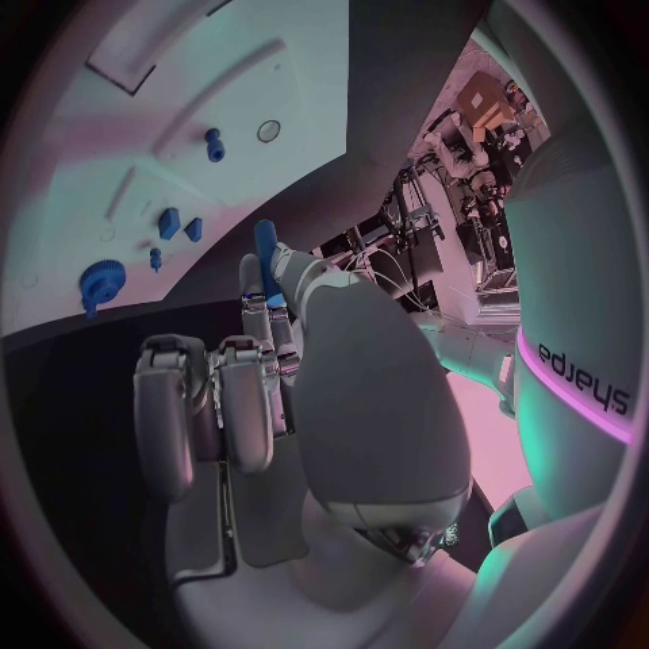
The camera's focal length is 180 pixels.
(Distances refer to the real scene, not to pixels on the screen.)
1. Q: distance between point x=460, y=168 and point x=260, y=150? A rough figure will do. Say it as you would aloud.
two hundred sixty-seven centimetres
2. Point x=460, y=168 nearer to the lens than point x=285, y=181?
no
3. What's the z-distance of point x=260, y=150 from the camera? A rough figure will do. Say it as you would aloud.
fourteen centimetres
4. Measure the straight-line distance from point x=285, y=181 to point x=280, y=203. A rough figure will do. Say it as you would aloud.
five centimetres
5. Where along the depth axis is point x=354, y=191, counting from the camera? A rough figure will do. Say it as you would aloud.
thirty-five centimetres
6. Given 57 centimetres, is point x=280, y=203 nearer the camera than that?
yes
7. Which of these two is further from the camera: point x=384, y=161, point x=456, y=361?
point x=456, y=361
